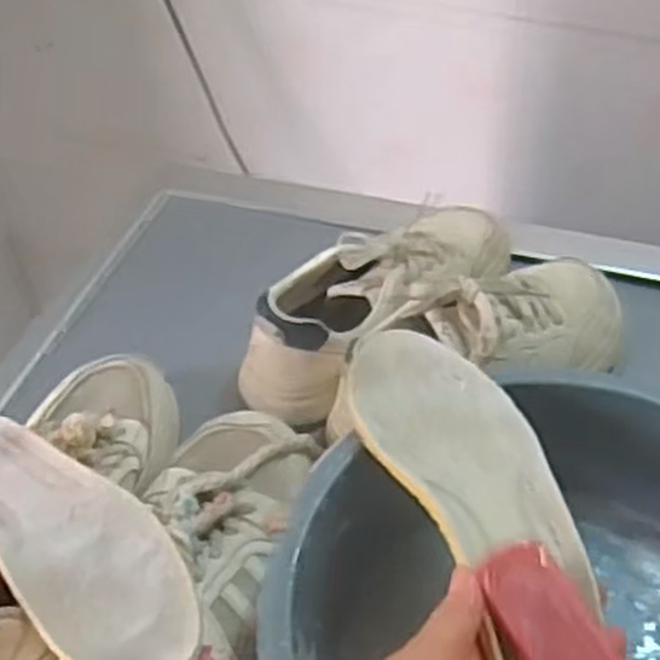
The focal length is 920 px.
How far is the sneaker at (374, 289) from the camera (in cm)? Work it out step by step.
Edges: (244, 406), (484, 211)
Real size parallel to the image plane ≈ 22.9 cm
Apparent size = √((484 - 244)² + (406 - 211)²) = 309 px
Depth = focal length · real size / apparent size = 920 · 22.9 / 309 = 68.2 cm
